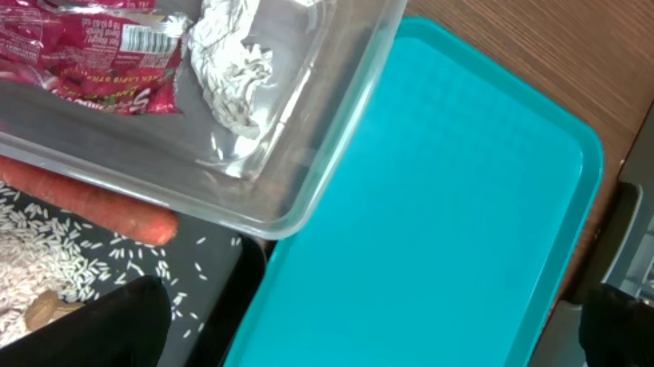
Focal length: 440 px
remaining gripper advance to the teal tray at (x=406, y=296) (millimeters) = 223
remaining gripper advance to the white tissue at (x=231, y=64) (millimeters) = 208
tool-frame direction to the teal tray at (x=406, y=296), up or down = down
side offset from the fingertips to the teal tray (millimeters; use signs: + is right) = +28
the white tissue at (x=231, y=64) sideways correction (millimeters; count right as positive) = -95
